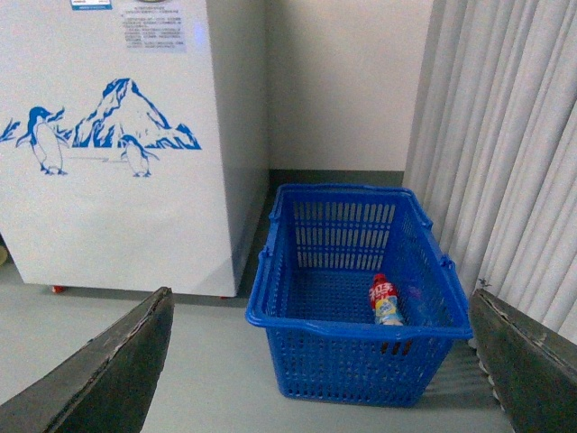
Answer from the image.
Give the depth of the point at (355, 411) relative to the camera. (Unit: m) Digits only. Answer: 0.649
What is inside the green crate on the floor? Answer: The crate is blue, not green, and it holds a red and white item.
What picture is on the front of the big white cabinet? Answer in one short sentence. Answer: It has a blue drawing of penguins and a snowy mountain.
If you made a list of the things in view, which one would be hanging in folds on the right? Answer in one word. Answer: Curtain
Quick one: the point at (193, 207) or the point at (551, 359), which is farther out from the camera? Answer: point at (193, 207)
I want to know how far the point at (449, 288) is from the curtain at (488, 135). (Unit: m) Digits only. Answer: 0.292
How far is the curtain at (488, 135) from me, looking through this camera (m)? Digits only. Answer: 0.632
